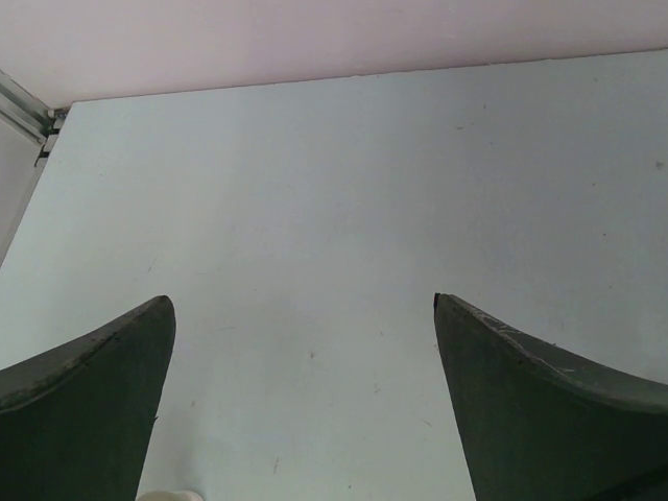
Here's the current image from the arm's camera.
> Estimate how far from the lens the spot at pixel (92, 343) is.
Roughly 0.098 m.
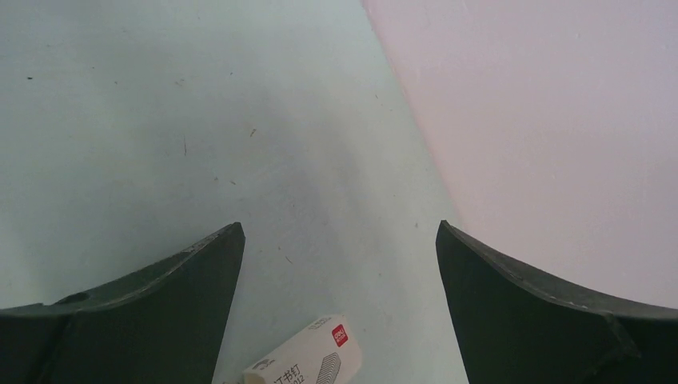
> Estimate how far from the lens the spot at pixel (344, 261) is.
Roughly 0.213 m.
